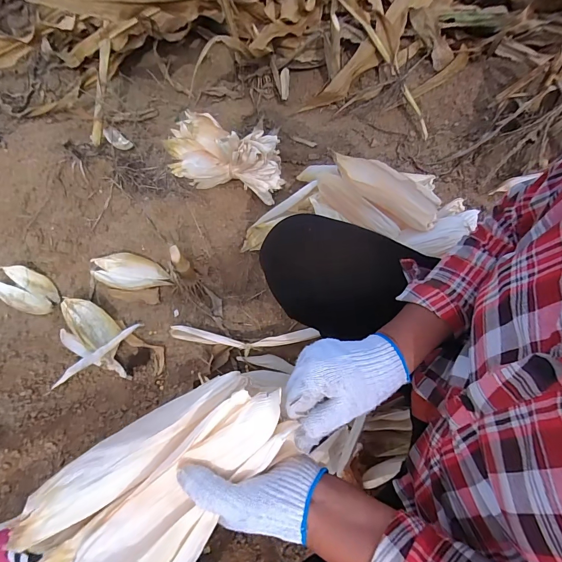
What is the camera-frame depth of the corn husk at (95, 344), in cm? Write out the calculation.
Opposite edges: (64, 297), (63, 383)
Physical size parallel to the image plane ≈ 20.9 cm
Apparent size = √((64 - 63)² + (383 - 297)²) = 86 px
Focal length ≈ 350 px
Depth = focal length × physical size / apparent size = 350 × 20.9 / 86 = 85.1 cm
